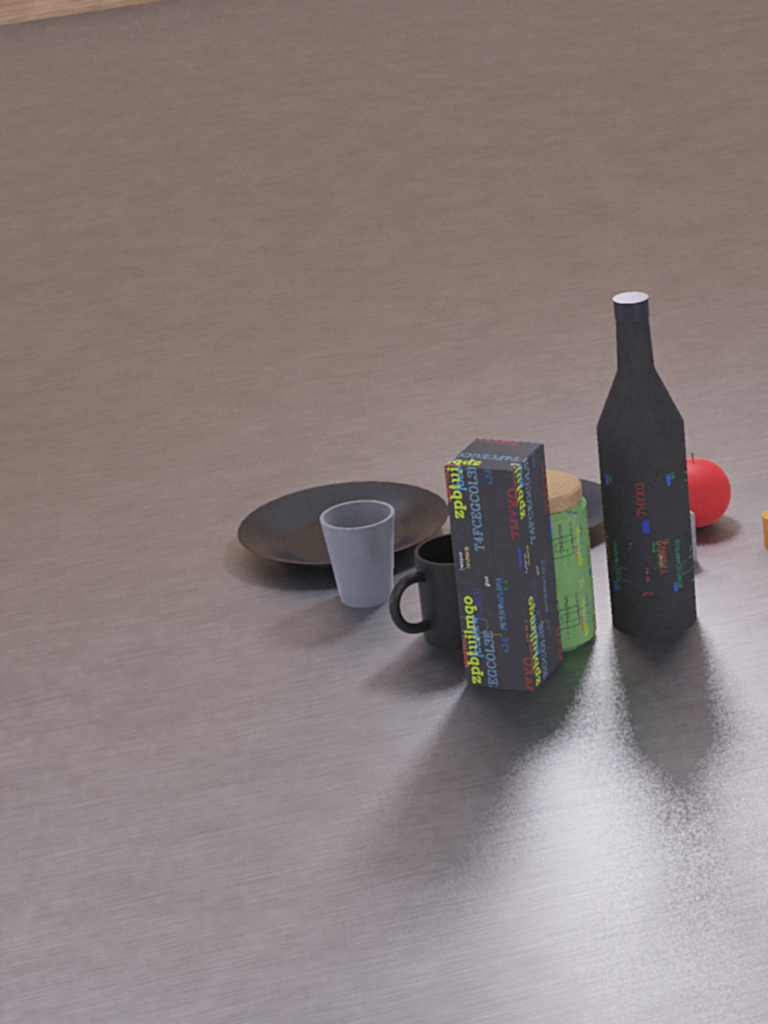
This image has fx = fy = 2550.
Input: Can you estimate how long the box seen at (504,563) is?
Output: 0.21 meters.
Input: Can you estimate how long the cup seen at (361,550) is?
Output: 0.10 meters.
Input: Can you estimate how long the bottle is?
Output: 0.31 meters.
